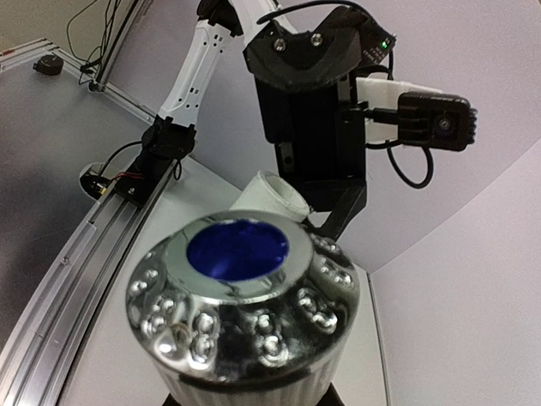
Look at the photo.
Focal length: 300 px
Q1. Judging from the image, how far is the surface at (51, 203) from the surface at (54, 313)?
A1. ~190 mm

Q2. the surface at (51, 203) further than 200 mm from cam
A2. yes

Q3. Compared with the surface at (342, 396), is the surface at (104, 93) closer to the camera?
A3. no

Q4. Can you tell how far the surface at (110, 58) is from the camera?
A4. ~594 mm

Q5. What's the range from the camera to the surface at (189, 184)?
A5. ~686 mm

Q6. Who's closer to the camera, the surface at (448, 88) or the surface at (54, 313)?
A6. the surface at (54, 313)

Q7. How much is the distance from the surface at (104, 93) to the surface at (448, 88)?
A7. ~894 mm

